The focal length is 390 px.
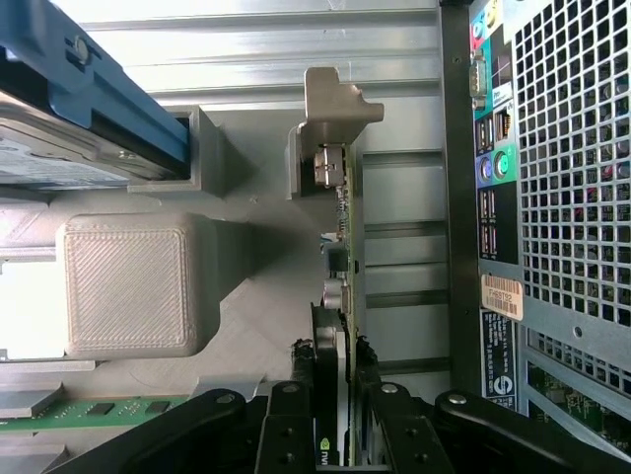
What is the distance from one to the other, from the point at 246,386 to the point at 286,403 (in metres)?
0.123

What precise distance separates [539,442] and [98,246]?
9.9 centimetres

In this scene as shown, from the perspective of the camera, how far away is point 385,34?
8.61 inches

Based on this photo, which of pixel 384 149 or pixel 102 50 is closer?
pixel 102 50

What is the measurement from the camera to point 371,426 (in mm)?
100

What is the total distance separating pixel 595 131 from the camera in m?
0.125

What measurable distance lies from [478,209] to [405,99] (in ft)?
0.245

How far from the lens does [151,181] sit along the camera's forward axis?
0.572ft

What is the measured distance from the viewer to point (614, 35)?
0.377ft

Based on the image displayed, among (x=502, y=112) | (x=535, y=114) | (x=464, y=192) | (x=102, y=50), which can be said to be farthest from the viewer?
(x=464, y=192)

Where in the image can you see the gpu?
(345,247)

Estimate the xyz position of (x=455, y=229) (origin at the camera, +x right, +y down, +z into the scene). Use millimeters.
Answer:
(75, -6, 207)

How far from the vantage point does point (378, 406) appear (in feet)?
0.317

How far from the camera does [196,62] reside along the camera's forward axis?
21.7 cm

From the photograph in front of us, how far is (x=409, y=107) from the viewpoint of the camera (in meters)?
0.220

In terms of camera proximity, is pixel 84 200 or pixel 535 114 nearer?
pixel 535 114

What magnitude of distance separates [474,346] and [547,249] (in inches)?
3.06

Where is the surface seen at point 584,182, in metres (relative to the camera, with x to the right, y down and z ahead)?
(0.091, -0.020, 0.129)
